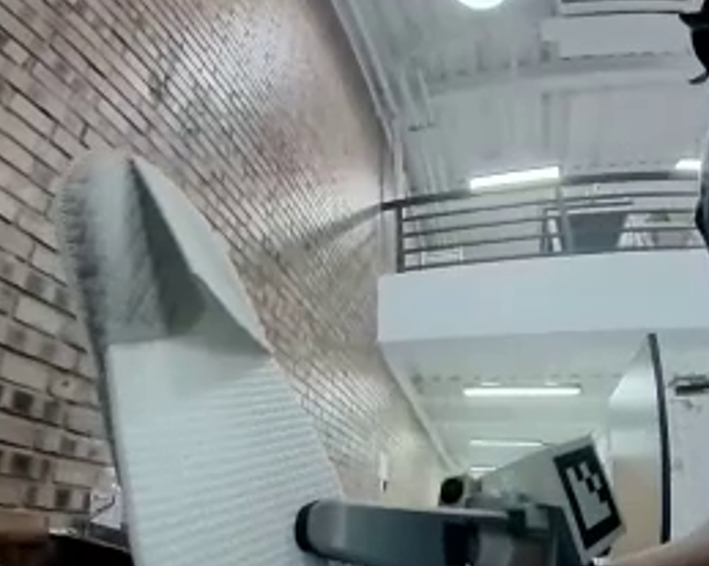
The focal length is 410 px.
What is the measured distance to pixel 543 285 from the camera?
3210 mm

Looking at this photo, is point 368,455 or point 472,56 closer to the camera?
point 368,455

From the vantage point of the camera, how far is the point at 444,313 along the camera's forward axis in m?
3.333

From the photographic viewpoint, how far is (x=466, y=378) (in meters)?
4.238

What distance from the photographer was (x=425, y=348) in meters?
3.495

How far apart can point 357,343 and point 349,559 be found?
271.2cm

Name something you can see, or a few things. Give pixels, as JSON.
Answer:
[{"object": "slipper", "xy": [195, 419]}]

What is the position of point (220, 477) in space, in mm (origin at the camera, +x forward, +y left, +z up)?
(145, 52, -77)

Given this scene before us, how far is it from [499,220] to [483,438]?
123.75 inches

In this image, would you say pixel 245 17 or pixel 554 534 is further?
pixel 245 17

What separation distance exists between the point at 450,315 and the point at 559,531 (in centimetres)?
320.1

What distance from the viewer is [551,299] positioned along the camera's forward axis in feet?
10.313

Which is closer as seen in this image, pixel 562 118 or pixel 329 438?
pixel 329 438

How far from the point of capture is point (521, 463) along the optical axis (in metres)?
0.217

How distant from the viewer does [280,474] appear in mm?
170

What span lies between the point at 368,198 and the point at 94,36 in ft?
9.171

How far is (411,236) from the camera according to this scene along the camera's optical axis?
3.950 meters

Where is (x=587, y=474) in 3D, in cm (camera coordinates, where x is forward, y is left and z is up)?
(21.3, -13.7, -9.9)
